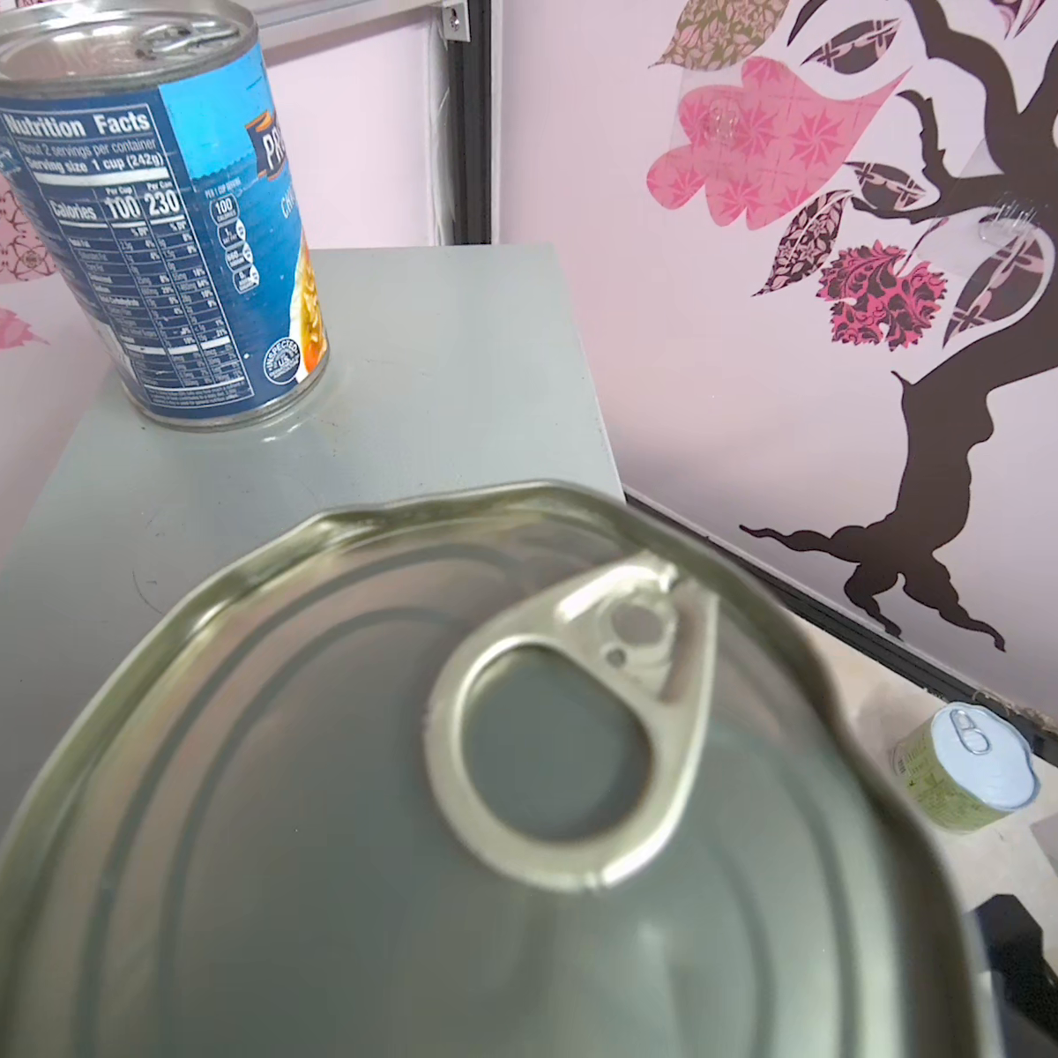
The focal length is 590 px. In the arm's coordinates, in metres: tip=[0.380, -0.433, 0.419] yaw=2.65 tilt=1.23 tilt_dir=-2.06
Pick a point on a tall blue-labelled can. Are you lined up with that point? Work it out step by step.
Tall blue-labelled can: pixel (164, 230)
Where the gripper would land if lowered vertically: (502, 925)
Gap right in the image: about -0.099 m
Gap up in the image: about 0.150 m
Image right, in the arm's axes = (cos(yaw), sin(yaw)) = (cos(2.65), sin(2.65)) = (-0.882, 0.472)
Image up, in the arm's axes = (-sin(yaw), cos(yaw)) = (-0.472, -0.882)
Move = gap right * image right + gap up * image up = -0.099 * (-0.882, 0.472) + 0.150 * (-0.472, -0.882) = (0.017, -0.179) m
New position = tip + move = (0.380, -0.433) + (0.017, -0.179) = (0.397, -0.612) m
Distance to move = sqrt(0.017^2 + (-0.179)^2) = 0.180 m
Lined up (within 0.02 m)? 0.180 >= 0.02, so no
